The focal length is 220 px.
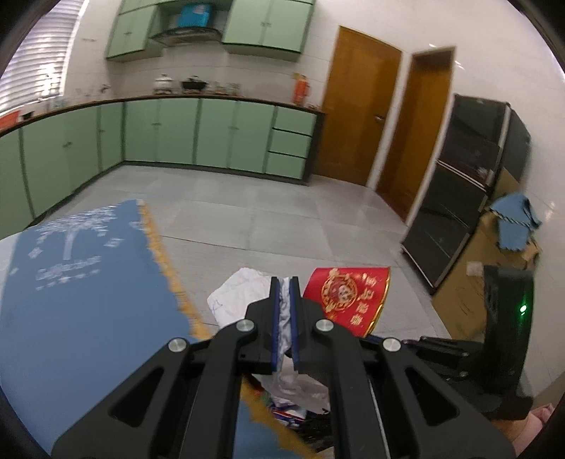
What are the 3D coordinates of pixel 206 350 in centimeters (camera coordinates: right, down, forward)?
(-3.0, 4.6, 7.1)

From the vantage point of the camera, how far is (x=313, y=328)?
3.01 inches

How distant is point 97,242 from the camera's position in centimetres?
25.4

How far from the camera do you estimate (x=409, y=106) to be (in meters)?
2.005

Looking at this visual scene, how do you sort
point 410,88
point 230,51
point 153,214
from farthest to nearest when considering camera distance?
point 410,88, point 230,51, point 153,214

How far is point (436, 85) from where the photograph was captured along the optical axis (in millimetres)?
1500

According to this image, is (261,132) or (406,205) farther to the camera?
(406,205)

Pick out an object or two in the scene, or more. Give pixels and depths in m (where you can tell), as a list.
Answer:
- cardboard box [473,282]
- crumpled white tissue [237,293]: 0.126 m
- blue tablecloth [85,275]
- black cabinet [459,191]: 0.931 m

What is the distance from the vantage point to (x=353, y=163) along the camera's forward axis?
2625 mm

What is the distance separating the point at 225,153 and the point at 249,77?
1.019 meters

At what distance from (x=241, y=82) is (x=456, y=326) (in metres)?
2.905

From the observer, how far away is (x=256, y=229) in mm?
1343

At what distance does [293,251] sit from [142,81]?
9.303ft

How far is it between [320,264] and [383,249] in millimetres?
592

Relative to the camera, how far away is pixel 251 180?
2.052m

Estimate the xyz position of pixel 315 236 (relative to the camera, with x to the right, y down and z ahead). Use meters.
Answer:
(0.206, 0.034, 1.410)

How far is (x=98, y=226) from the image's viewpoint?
0.282m

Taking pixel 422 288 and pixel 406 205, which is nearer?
pixel 422 288
